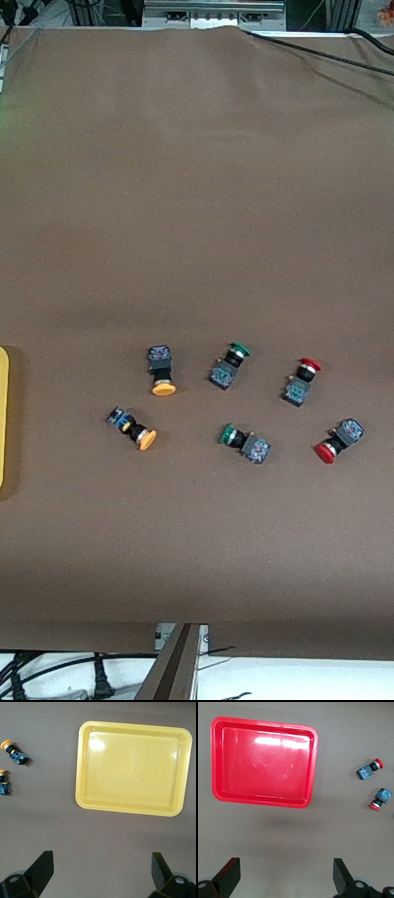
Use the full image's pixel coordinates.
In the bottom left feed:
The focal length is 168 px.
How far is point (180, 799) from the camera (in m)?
0.514
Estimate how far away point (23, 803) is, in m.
0.570
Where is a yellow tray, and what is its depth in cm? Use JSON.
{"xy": [133, 768], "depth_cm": 53.2}
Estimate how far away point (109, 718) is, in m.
0.516
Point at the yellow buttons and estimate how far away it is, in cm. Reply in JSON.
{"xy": [0, 780], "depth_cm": 53.6}
